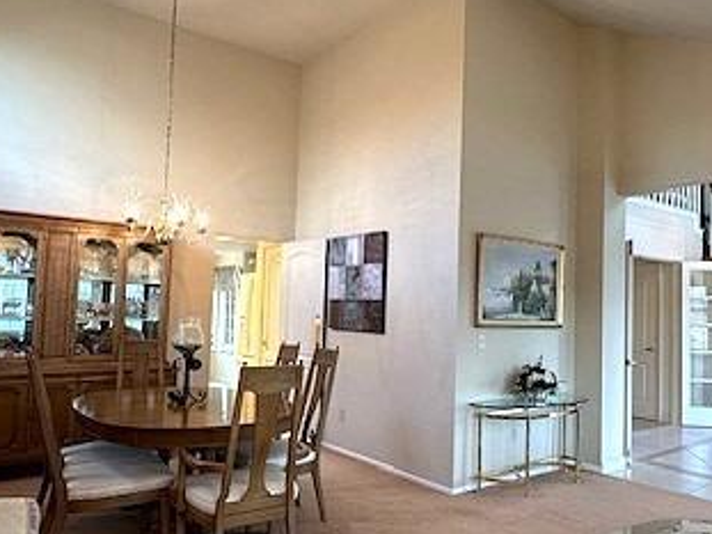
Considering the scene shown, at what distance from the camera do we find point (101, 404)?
3979 mm

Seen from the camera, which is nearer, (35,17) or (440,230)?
(440,230)

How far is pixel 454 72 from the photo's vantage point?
479 centimetres

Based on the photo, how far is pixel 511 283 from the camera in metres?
4.93

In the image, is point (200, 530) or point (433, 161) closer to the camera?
point (200, 530)

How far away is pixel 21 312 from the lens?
541 centimetres

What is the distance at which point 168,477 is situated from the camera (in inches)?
134

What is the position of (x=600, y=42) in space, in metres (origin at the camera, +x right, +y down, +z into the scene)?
(2.23, -2.01, 5.53)

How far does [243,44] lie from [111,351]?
3.20 m

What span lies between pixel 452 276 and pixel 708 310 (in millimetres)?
4552

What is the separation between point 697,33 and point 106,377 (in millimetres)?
5476

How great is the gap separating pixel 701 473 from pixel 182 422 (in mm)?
4268

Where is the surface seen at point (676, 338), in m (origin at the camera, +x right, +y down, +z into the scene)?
(3.95, 0.87, 7.32)

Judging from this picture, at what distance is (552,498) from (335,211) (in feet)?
10.7

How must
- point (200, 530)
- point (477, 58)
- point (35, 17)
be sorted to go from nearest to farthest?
1. point (200, 530)
2. point (477, 58)
3. point (35, 17)

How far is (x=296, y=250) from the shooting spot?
667 centimetres

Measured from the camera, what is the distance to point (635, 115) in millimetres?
5427

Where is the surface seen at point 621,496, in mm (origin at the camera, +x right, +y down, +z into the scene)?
(1959, 1676, 4405)

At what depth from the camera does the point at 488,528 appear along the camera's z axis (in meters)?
3.81

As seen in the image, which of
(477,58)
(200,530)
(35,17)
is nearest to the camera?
(200,530)

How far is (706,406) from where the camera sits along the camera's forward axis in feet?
23.7

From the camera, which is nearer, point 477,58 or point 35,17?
point 477,58

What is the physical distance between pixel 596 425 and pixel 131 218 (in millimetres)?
3924
